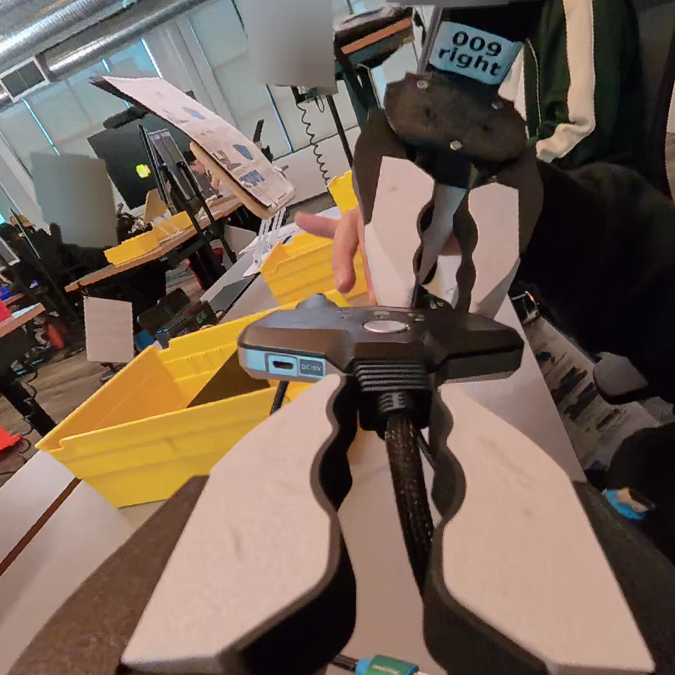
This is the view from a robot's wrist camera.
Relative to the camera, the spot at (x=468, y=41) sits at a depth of 25.9 cm.
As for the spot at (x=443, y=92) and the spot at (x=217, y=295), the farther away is the spot at (x=217, y=295).
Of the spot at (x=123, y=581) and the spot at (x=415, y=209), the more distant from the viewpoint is the spot at (x=415, y=209).
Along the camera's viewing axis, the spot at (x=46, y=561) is 50.2 cm out.
